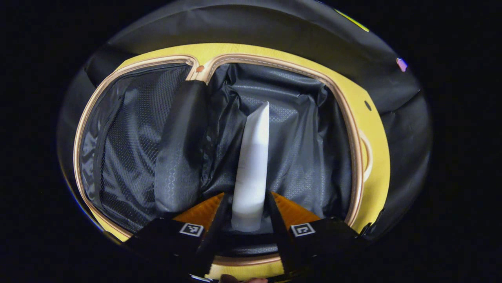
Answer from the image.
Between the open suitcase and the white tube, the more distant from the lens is the open suitcase.
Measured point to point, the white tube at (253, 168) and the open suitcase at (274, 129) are 82 millimeters apart.
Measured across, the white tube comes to 32 millimeters.
